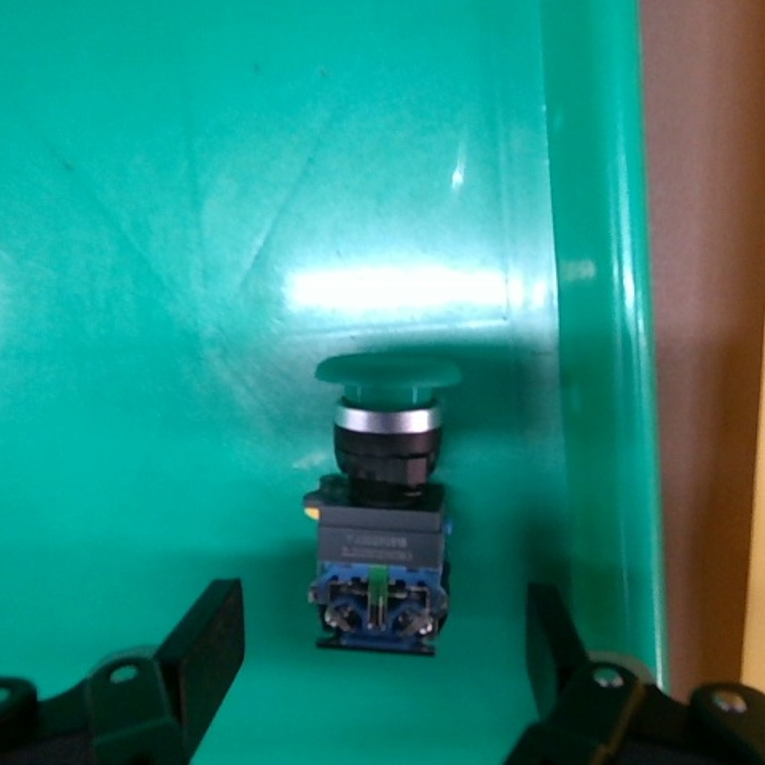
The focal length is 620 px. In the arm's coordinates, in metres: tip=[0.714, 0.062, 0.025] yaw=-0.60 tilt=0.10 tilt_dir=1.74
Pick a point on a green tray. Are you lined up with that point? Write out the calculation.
Green tray: pixel (155, 239)
Going straight down, the gripper lands at: (389, 609)
Error right in the picture ≈ -0.073 m
Error up in the picture ≈ 0.104 m
Picture right, in the arm's axes = (cos(yaw), sin(yaw)) = (cos(-0.60), sin(-0.60)) = (0.825, -0.565)
Picture up, in the arm's axes = (-sin(yaw), cos(yaw)) = (0.565, 0.825)
Move = error right * picture right + error up * picture up = -0.073 * (0.825, -0.565) + 0.104 * (0.565, 0.825) = (-0.001, 0.127) m
Target = tip + move = (0.714, 0.062) + (-0.001, 0.127) = (0.713, 0.189) m
Distance to move = sqrt((-0.001)^2 + 0.127^2) = 0.127 m
Lined up (within 0.02 m)? 0.127 >= 0.02, so no
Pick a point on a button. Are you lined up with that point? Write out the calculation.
Button: pixel (381, 512)
Going straight down, the gripper lands at: (389, 609)
Error right in the picture ≈ -0.001 m
Error up in the picture ≈ 0.027 m
Picture right, in the arm's axes = (cos(yaw), sin(yaw)) = (cos(-0.60), sin(-0.60)) = (0.825, -0.565)
Picture up, in the arm's axes = (-sin(yaw), cos(yaw)) = (0.565, 0.825)
Move = error right * picture right + error up * picture up = -0.001 * (0.825, -0.565) + 0.027 * (0.565, 0.825) = (0.014, 0.023) m
Target = tip + move = (0.714, 0.062) + (0.014, 0.023) = (0.728, 0.085) m
Distance to move = sqrt(0.014^2 + 0.023^2) = 0.027 m
Lined up (within 0.02 m)? 0.027 >= 0.02, so no
